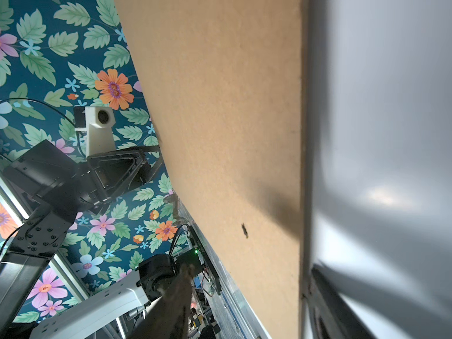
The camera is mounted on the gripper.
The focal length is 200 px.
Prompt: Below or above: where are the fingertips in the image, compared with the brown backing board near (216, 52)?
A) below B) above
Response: A) below

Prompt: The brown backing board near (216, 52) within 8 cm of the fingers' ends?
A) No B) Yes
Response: A) No

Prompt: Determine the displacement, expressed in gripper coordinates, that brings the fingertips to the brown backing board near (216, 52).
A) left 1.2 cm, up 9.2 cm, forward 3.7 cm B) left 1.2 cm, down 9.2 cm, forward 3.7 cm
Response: A) left 1.2 cm, up 9.2 cm, forward 3.7 cm

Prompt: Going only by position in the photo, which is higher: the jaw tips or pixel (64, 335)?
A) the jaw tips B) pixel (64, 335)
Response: A) the jaw tips

